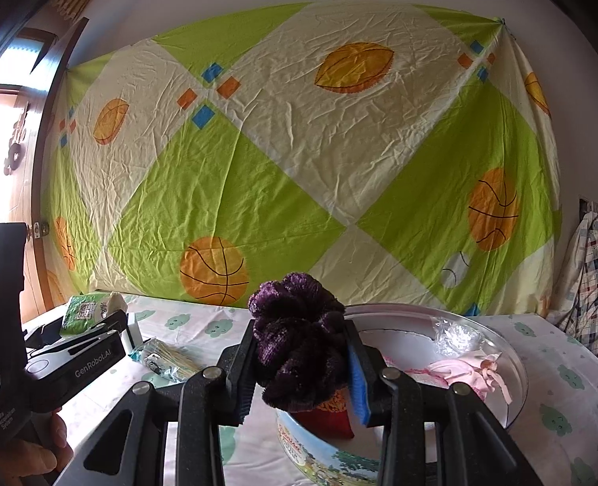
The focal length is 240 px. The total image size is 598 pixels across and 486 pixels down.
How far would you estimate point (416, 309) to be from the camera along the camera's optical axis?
31.6 centimetres

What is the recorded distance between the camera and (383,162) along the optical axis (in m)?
0.36

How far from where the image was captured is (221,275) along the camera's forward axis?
0.44 m

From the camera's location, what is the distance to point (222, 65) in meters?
0.36

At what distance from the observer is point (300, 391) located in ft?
0.27

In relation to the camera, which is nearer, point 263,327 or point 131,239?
point 263,327

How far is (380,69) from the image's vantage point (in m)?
0.34

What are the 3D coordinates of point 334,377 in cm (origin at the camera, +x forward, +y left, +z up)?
(8.4, -1.4, -5.2)

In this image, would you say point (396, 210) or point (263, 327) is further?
point (396, 210)

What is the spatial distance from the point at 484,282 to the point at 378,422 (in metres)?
0.47

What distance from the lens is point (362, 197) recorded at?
0.38m

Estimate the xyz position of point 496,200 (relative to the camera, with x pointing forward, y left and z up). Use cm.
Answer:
(34.7, -37.7, 9.2)

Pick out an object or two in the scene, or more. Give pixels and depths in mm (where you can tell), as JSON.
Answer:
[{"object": "small wrapped packet", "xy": [166, 357], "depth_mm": 245}, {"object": "round printed biscuit tin", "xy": [511, 371]}]

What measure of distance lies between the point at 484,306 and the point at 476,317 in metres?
0.03

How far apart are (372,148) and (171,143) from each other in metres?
0.37

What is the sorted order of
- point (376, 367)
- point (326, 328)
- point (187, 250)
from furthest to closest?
point (187, 250) > point (326, 328) > point (376, 367)

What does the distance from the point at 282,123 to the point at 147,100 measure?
1.063 ft

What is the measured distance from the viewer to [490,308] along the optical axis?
0.38 meters
